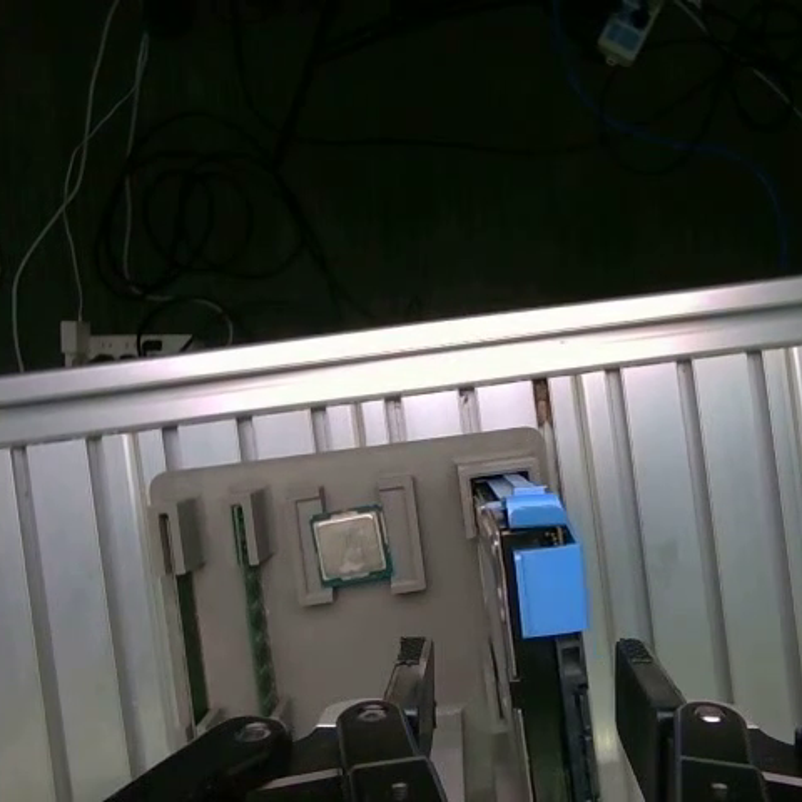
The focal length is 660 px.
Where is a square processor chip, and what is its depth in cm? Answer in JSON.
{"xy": [350, 538], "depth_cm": 33.2}
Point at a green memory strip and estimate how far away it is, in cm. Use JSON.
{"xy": [249, 572], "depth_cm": 32.4}
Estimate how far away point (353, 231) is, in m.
1.174
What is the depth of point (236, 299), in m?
1.171
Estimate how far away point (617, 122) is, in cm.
118.7
